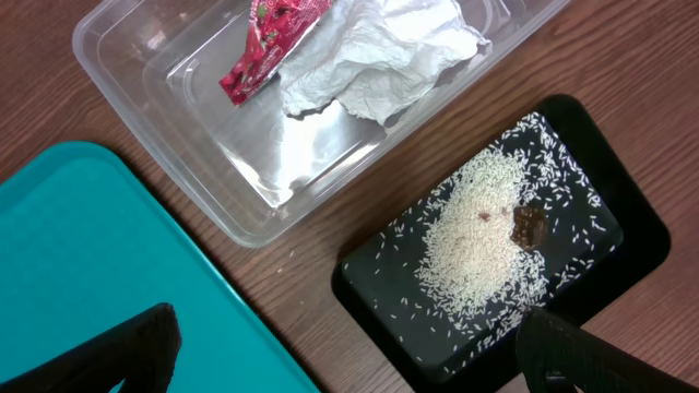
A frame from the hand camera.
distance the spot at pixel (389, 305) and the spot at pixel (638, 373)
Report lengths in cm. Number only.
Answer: 30.1
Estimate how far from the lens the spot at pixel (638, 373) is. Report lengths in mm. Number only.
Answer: 59
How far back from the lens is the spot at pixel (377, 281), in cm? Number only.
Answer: 34.7
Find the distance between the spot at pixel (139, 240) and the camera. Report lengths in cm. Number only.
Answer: 33.3
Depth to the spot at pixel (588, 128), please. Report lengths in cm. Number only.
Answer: 31.6
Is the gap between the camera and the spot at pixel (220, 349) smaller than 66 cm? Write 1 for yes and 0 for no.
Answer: 1
